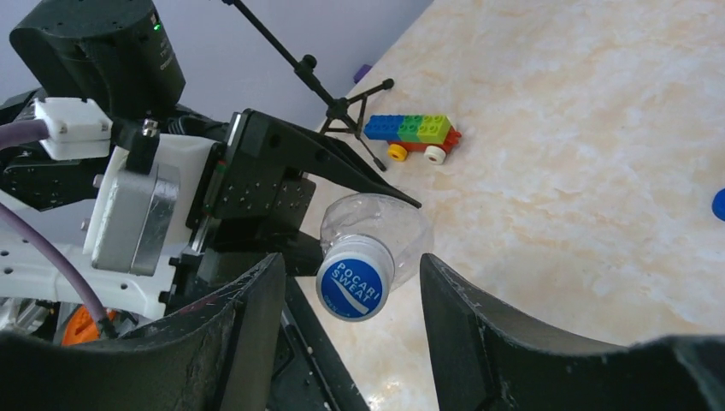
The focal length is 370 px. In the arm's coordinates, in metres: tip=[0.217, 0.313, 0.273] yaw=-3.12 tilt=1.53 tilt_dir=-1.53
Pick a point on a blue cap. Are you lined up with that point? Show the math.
Blue cap: at (350, 288)
Where the gripper would land if lowered vertically: (352, 259)
Offset right in the image ≈ -0.002 m
Offset up in the image ≈ -0.012 m
Image right, in the arm's axes = (cos(yaw), sin(yaw)) = (cos(-3.12), sin(-3.12)) = (-1.000, -0.022)
Image up, in the arm's axes = (-sin(yaw), cos(yaw)) = (0.022, -1.000)
Move = offset right × image right + offset up × image up = -0.002 × (-1.000, -0.022) + (-0.012) × (0.022, -1.000) = (0.002, 0.012) m
Goal = tip + move = (0.217, 0.313) + (0.002, 0.012) = (0.219, 0.325) m
Distance to move = √(0.002² + 0.012²) = 0.012 m
Lined up (within 0.02 m)? 0.012 < 0.02, so yes
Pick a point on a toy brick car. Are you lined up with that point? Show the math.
Toy brick car: at (414, 133)
Where the gripper would land if lowered vertically: (352, 259)
Offset right in the image ≈ -0.042 m (measured in the arm's xy plane; from this camera angle, the point appears right of the landing spot)
Offset up in the image ≈ 0.301 m
Image right, in the arm's axes = (cos(yaw), sin(yaw)) = (cos(-3.12), sin(-3.12)) = (-1.000, -0.022)
Image up, in the arm's axes = (-sin(yaw), cos(yaw)) = (0.022, -1.000)
Move = offset right × image right + offset up × image up = -0.042 × (-1.000, -0.022) + 0.301 × (0.022, -1.000) = (0.049, -0.300) m
Goal = tip + move = (0.217, 0.313) + (0.049, -0.300) = (0.266, 0.013) m
Distance to move = √(0.049² + (-0.300)²) = 0.304 m
Lined up (within 0.02 m)? 0.304 ≥ 0.02, so no
